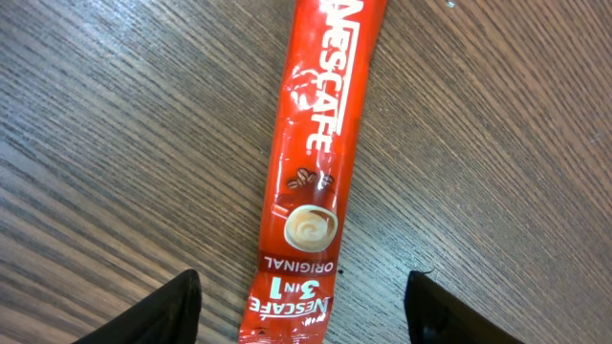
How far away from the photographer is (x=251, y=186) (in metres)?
0.108

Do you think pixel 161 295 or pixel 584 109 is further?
pixel 584 109

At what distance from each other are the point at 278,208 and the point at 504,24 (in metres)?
0.112

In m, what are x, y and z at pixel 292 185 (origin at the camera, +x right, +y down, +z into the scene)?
(-0.003, 0.005, 0.100)

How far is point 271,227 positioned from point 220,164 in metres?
0.027

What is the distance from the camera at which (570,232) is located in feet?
0.474

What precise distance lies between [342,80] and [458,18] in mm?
58

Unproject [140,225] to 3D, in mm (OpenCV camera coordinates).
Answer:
(-54, 18, 102)

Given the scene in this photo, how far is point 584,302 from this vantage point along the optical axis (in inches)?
6.06

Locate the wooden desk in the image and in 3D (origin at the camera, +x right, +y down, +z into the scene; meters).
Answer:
[114,114], at (-0.058, -0.018, 0.095)

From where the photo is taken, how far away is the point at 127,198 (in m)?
0.099

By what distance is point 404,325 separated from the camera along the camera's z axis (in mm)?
132

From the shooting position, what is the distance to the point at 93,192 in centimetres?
9.7

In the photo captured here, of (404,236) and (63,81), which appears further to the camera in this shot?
(404,236)

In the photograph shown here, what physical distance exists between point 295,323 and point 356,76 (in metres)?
0.088

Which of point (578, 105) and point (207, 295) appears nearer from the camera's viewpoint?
point (207, 295)

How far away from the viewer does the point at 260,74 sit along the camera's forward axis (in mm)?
102

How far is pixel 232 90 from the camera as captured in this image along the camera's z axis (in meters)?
0.101
